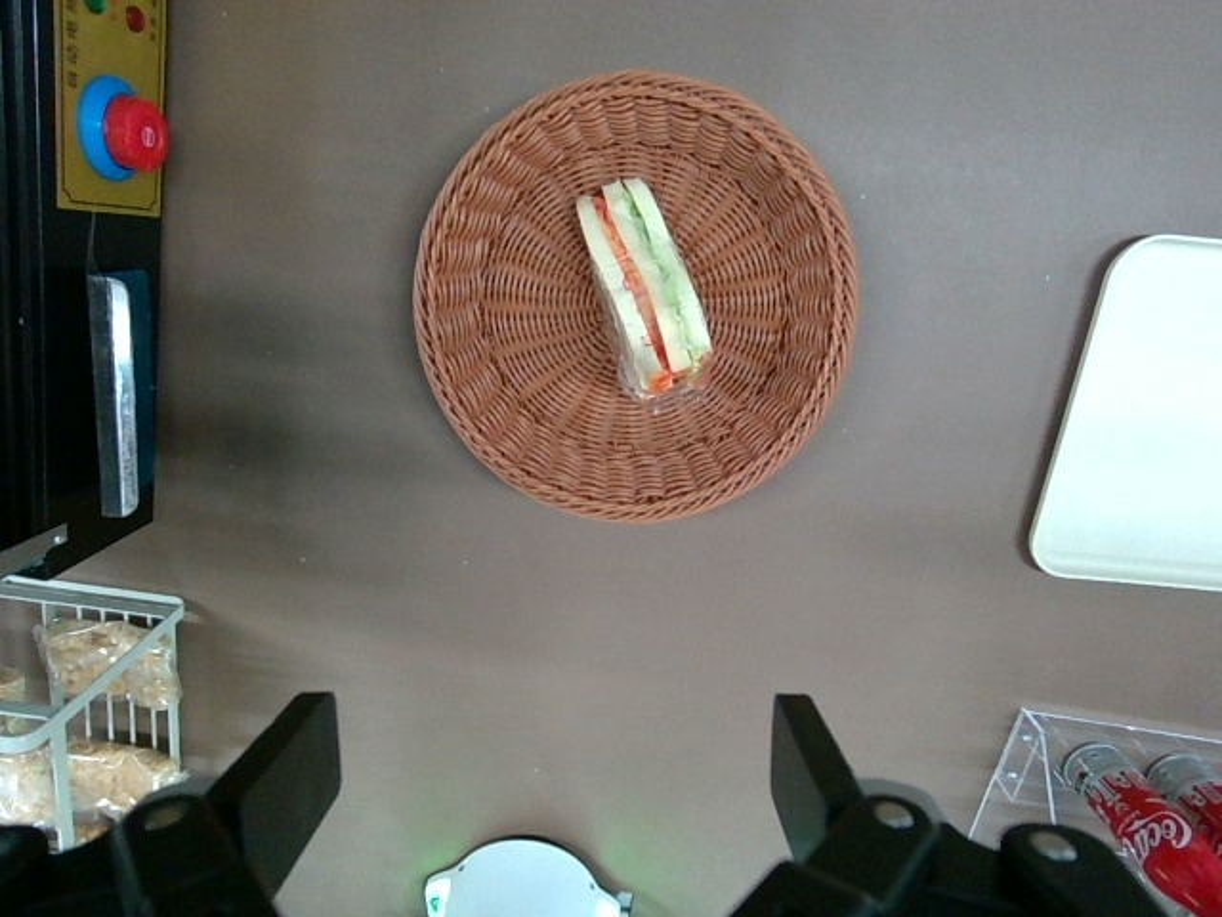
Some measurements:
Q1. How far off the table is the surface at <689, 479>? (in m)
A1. 0.043 metres.

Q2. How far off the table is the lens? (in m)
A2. 0.553 metres.

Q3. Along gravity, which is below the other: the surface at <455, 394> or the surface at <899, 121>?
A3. The surface at <899, 121>.

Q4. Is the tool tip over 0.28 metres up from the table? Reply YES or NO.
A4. YES.

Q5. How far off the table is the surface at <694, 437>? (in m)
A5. 0.018 metres.

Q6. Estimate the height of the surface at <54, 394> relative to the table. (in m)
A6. 0.129 metres.

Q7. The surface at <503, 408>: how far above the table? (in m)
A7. 0.026 metres.

